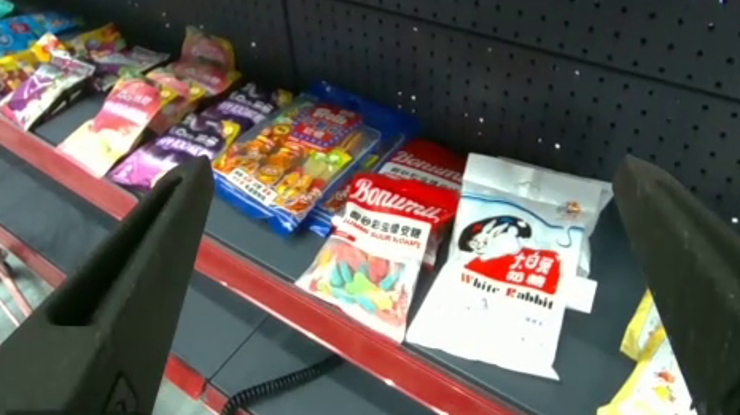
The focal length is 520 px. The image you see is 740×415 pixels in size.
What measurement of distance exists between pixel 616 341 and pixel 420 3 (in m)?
0.415

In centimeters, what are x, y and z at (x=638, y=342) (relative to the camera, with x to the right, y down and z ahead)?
(24.9, 12.5, 48.4)

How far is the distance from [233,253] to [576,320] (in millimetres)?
366

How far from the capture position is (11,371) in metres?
0.072

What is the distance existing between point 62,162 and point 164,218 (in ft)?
2.404

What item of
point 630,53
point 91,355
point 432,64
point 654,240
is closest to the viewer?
point 91,355

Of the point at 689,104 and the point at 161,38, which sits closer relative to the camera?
the point at 689,104

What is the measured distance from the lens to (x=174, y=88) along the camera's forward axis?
0.771 meters

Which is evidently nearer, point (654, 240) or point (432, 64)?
point (654, 240)

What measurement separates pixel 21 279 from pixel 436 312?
1075 mm

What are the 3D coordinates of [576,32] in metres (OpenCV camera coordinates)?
(0.211, -0.178, 0.524)

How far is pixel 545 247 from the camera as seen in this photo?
1.697ft

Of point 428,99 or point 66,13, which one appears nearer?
point 428,99

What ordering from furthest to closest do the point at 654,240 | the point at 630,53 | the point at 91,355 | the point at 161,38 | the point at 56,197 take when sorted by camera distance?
1. the point at 56,197
2. the point at 161,38
3. the point at 630,53
4. the point at 654,240
5. the point at 91,355

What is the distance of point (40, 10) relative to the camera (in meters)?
1.057

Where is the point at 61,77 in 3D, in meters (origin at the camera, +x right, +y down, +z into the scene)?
(-0.480, -0.203, 0.808)

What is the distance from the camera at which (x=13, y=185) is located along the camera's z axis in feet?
4.198

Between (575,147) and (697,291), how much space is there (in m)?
0.553

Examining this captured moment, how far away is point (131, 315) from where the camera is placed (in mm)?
86

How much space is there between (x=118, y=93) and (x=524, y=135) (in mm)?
578

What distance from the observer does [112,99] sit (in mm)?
758

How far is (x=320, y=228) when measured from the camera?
602 mm

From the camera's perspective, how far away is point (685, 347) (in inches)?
3.84
